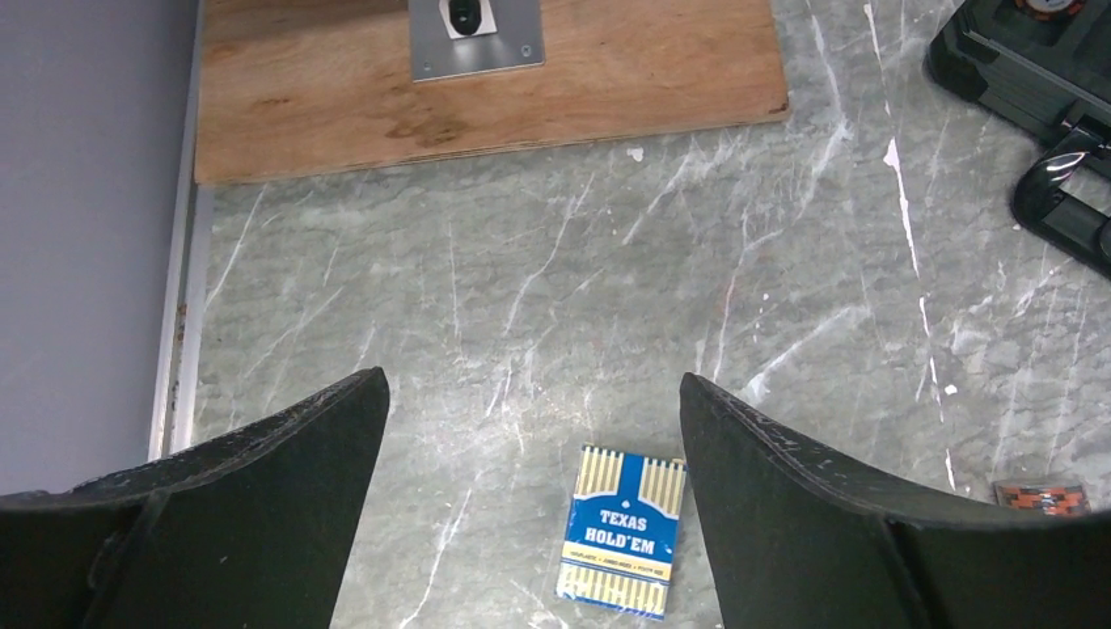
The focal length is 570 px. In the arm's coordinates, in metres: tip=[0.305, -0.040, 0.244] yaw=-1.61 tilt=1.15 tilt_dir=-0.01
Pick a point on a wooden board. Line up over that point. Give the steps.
Wooden board: pixel (660, 66)
Where the gripper would land: (568, 434)
Gap right in the picture ~ 0.067 m
Gap up in the picture ~ 0.261 m
Picture right, in the arm's axes = (cos(yaw), sin(yaw)) = (cos(-1.61), sin(-1.61)) = (-0.039, -0.999)
Picture up, in the arm's axes = (-sin(yaw), cos(yaw)) = (0.999, -0.039)
Move = gap right * picture right + gap up * picture up = 0.067 * (-0.039, -0.999) + 0.261 * (0.999, -0.039) = (0.258, -0.077) m
Goal = tip + move = (0.305, -0.040) + (0.258, -0.077) = (0.563, -0.117) m
Distance to move = sqrt(0.258**2 + (-0.077)**2) = 0.269 m
Already lined up (within 0.02 m)? 0.269 >= 0.02, so no
